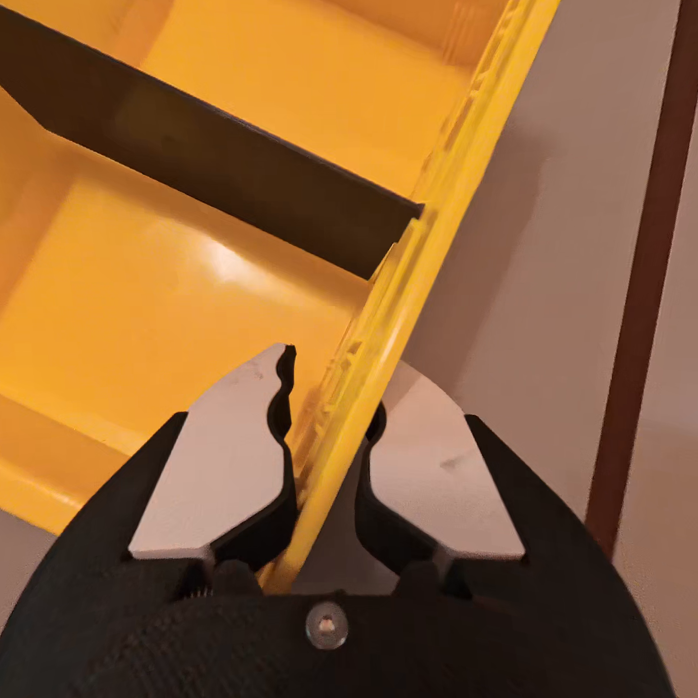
The camera is separated from the yellow bin seen at (456, 174) by 102 millimetres.
Relative to the camera, the black divider seen at (198, 160) sits at a depth of 151 millimetres.
From the look of it, pixel (387, 220) is 133 millimetres from the camera.
